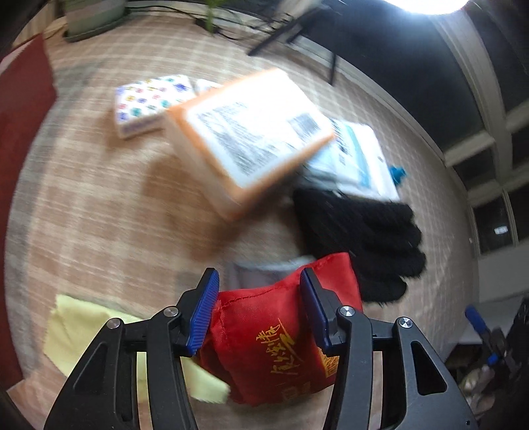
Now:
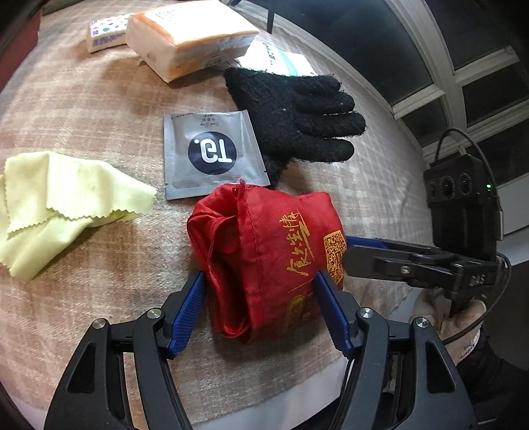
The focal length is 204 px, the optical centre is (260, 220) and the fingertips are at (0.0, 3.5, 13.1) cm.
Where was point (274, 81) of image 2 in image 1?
[347, 214]
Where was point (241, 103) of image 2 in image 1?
[308, 240]
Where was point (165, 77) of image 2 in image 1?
[223, 215]
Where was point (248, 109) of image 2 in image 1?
[316, 254]
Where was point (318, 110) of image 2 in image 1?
[385, 250]
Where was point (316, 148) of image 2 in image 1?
[374, 293]
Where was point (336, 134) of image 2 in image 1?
[395, 275]
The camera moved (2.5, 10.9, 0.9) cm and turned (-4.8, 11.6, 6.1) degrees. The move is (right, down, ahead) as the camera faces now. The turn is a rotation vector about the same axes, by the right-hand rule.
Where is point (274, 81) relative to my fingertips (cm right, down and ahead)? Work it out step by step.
In image 1: (347, 214)
Lens distortion: too large to triangulate
Depth ≈ 16.4 cm
Right of the camera ≈ 1.4 cm
Down from the camera ≈ -13.4 cm
Offset = (right, down, depth) - fingertips = (1.4, -13.4, 16.4) - (0.0, 3.5, 13.1) = (1.4, -16.9, 3.3) cm
Between the fingers? no
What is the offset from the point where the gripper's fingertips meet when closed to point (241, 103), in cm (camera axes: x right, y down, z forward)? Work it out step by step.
In image 1: (308, 240)
Lens distortion: too large to triangulate
Depth ≈ 16.3 cm
Right of the camera ≈ -1.8 cm
Down from the camera ≈ -10.7 cm
Offset = (right, down, depth) - fingertips = (-1.8, -10.7, 16.3) - (0.0, 3.5, 13.1) = (-1.8, -14.2, 3.2) cm
Between the fingers? no
